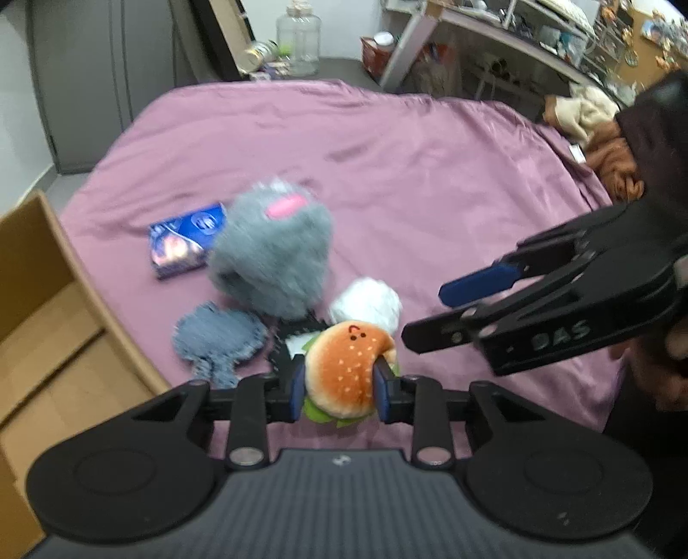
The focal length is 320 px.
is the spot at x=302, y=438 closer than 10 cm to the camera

no

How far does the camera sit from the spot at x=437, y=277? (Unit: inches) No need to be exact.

Around 10 in.

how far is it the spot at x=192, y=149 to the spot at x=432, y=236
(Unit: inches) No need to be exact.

They're about 12 in apart.

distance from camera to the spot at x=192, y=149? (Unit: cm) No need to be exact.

It's 35 cm away.

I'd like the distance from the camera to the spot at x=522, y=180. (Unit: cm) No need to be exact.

The spot at x=522, y=180 sits about 36 cm away.

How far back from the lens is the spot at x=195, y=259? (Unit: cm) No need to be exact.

It's 24 cm away.

